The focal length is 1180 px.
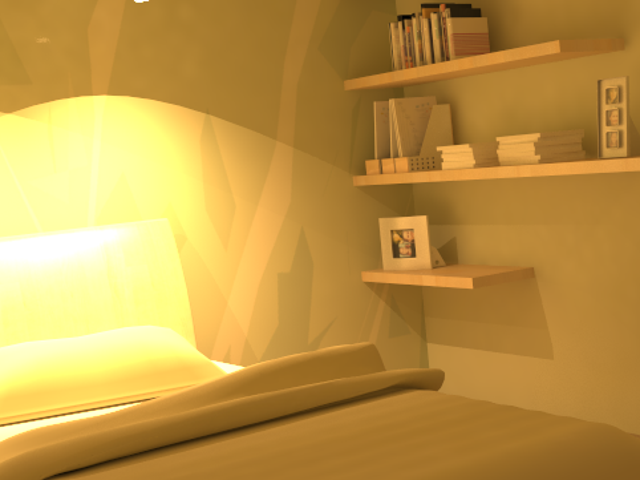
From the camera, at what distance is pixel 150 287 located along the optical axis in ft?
14.1

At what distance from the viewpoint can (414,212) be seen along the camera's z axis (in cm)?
509

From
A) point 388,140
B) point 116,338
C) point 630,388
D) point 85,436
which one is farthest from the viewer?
point 388,140

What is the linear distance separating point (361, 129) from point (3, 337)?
171 cm

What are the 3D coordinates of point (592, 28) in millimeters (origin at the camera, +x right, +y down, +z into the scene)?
(955, -738, 4026)

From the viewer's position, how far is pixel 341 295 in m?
4.90

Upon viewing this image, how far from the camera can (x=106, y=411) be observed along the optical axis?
11.6 ft

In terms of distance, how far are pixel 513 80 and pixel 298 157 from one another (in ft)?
3.09

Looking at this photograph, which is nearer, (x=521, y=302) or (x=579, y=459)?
(x=579, y=459)

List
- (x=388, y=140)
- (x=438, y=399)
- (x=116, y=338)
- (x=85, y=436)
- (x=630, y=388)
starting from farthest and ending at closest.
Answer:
(x=388, y=140), (x=630, y=388), (x=116, y=338), (x=438, y=399), (x=85, y=436)

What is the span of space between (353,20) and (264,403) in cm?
239

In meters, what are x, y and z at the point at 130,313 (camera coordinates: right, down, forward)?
(-0.66, 0.25, 4.25)

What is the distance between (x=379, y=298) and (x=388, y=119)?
0.76 meters

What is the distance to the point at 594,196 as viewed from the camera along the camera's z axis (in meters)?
4.13

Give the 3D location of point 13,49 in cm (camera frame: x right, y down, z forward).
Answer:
(-107, -67, 420)

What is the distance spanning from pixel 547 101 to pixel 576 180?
318 millimetres

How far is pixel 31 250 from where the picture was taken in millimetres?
4158

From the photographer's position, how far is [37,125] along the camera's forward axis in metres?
4.25

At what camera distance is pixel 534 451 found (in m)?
2.43

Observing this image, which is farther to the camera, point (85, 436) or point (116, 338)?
point (116, 338)

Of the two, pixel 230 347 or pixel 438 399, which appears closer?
pixel 438 399

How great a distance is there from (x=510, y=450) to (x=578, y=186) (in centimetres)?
193

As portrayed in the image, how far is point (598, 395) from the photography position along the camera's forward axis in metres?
4.24
